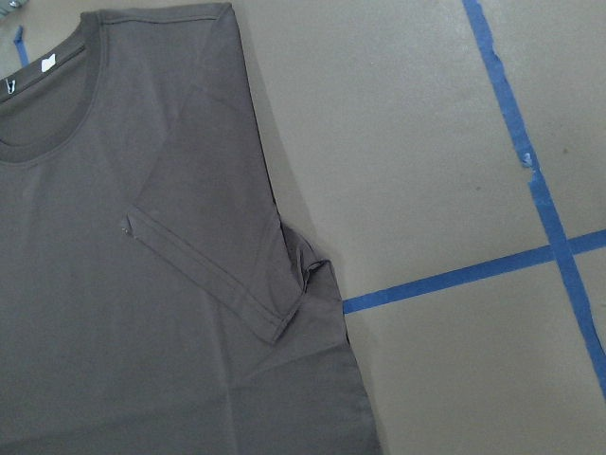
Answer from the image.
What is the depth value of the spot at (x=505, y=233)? 281 mm
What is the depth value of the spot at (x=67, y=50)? 419 mm
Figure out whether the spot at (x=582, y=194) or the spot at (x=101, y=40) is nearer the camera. the spot at (x=582, y=194)
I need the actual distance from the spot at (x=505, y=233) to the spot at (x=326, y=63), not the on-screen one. 176 mm
